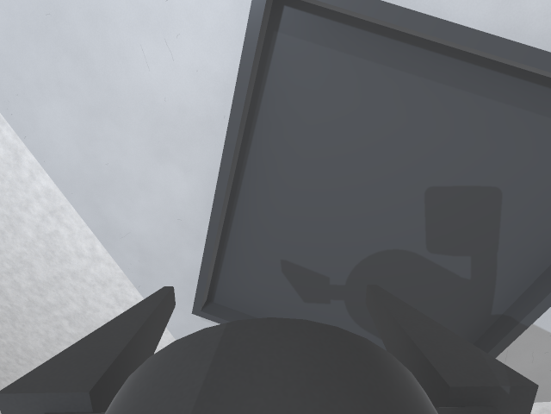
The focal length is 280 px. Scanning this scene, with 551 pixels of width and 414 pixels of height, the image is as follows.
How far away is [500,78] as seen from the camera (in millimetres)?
154

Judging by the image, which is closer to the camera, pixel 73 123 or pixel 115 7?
pixel 115 7

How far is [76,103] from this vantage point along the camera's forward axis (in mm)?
211

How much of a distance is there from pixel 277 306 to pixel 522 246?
7.43 inches

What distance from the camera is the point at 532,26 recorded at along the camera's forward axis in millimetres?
145

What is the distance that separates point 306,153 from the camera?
0.630 ft

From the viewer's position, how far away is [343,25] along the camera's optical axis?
6.17 inches

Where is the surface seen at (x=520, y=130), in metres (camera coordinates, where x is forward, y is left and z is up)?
(0.163, -0.140, 0.044)

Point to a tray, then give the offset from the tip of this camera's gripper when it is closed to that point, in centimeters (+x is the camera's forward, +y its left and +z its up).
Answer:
(382,173), offset (5.4, -7.3, 6.3)

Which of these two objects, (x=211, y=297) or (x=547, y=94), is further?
(x=211, y=297)

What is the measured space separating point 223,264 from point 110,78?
0.163 m

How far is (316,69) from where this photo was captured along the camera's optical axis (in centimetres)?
16.9

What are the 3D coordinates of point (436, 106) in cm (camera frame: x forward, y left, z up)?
(16.5, -9.4, 5.8)

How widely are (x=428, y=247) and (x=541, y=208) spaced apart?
6.9 cm

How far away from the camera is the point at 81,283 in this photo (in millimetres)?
1609

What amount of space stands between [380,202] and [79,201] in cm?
25.2

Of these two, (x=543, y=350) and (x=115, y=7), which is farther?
(x=543, y=350)

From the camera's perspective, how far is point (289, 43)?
0.165 m
